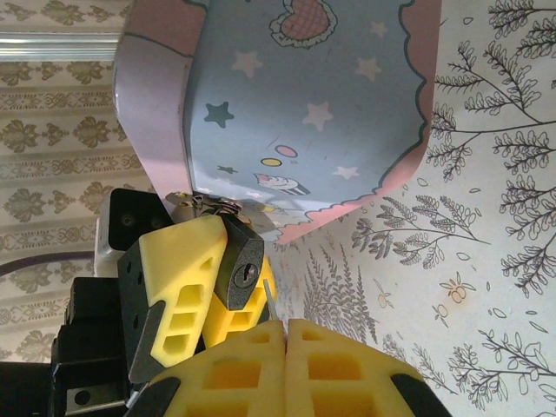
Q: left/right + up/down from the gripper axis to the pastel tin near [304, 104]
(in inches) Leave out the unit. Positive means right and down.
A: [0.2, -2.4]
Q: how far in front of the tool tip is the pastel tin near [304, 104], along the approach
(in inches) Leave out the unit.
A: 0.5
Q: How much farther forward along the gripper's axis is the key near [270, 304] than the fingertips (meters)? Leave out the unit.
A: 0.051
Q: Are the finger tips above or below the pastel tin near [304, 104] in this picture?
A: below
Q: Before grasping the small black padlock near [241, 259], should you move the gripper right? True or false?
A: false
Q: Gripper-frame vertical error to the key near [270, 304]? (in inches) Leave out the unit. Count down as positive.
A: 1.3
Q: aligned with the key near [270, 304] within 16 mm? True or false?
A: false
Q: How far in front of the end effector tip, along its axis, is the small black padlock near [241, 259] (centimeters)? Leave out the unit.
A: 4.1
